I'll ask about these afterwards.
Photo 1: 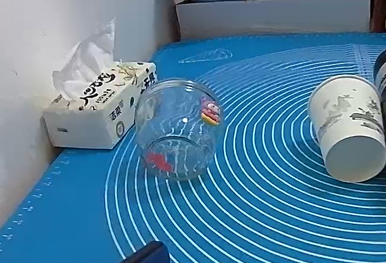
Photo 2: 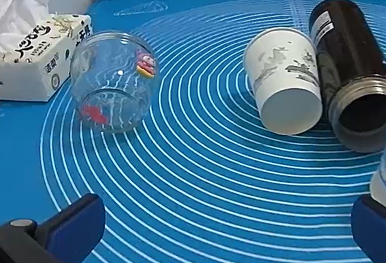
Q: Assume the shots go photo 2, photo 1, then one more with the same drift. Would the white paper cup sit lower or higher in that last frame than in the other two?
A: lower
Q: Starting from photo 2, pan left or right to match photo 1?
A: left
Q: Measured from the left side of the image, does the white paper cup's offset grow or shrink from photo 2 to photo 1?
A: grow
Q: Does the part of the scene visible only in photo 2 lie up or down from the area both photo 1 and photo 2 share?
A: down
